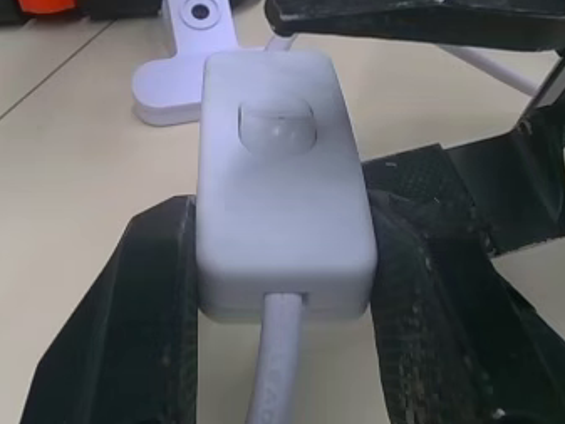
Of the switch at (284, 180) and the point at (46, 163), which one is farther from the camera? the point at (46, 163)
